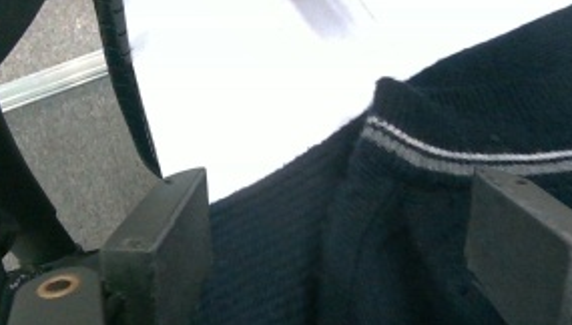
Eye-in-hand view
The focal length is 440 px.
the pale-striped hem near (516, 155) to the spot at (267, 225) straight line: 0.087 metres.
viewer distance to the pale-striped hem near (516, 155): 0.145 metres.
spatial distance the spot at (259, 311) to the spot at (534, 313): 0.079 metres.
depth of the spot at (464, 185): 0.143 metres.
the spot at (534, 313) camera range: 0.076 metres.
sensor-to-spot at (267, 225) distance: 0.148 metres.
